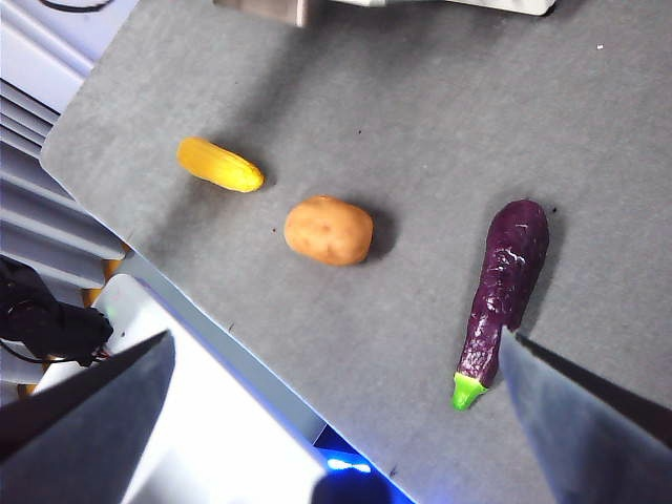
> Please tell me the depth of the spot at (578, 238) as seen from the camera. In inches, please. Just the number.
14.7
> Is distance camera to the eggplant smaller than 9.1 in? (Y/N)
N
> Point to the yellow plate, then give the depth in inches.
yellow plate not found
